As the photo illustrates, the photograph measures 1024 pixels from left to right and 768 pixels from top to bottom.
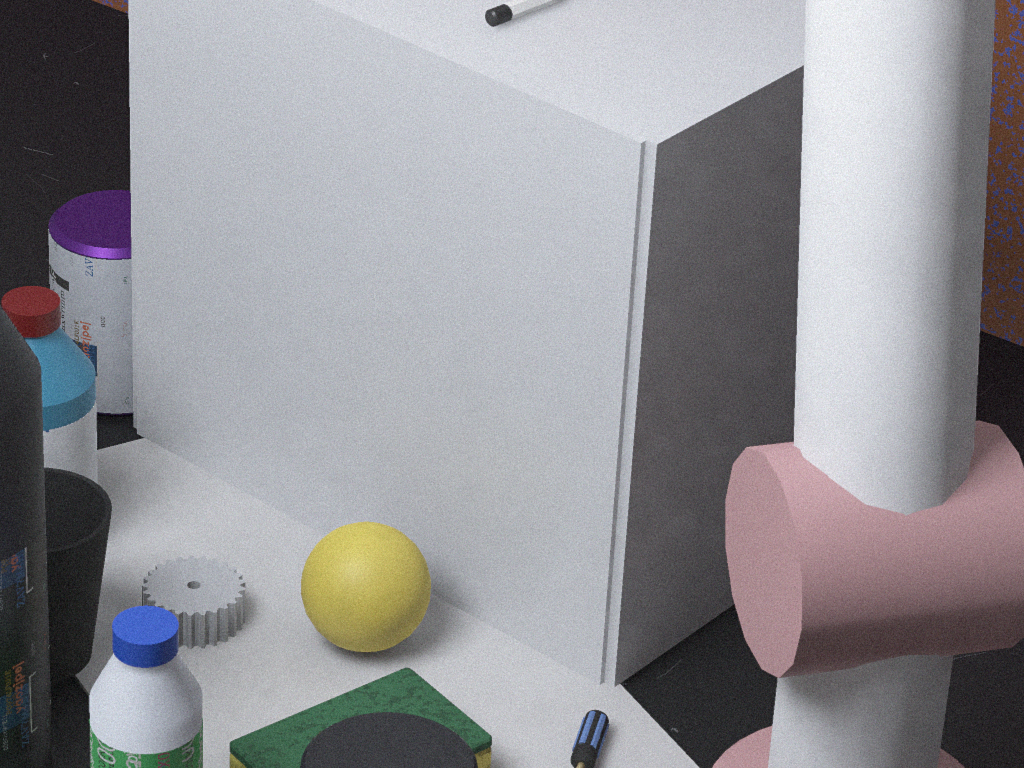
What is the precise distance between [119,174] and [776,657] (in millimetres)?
793

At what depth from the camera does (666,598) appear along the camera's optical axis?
1803 mm

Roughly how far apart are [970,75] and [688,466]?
1.142ft

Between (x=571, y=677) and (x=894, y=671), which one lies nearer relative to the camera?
(x=894, y=671)

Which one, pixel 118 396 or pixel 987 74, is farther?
pixel 118 396

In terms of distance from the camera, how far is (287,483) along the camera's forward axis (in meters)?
1.902

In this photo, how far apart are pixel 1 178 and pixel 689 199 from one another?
2.243 feet

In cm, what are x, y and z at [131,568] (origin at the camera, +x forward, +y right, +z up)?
(186.4, -20.1, -9.8)

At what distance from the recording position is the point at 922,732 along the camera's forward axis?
5.289 feet

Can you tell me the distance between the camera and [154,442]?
196.7 centimetres

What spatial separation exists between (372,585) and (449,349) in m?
0.125

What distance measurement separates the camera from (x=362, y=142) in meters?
1.757

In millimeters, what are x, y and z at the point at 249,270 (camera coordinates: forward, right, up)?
(1854, -138, 60)

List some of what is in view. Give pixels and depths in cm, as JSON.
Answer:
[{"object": "gear", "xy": [198, 598], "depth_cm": 180.8}, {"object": "bottle", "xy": [146, 698], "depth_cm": 159.7}]

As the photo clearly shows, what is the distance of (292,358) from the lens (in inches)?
73.17

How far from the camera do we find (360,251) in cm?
179.0

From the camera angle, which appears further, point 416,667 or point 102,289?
point 102,289

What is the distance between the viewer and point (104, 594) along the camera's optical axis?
1.843 meters
